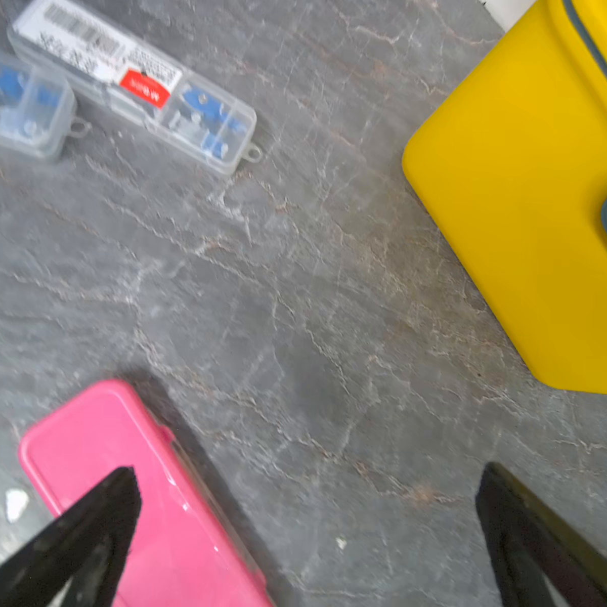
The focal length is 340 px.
Prompt: Are my fingertips within 0.2 m of the pink case seen at 191,565? (yes/no)
Response: yes

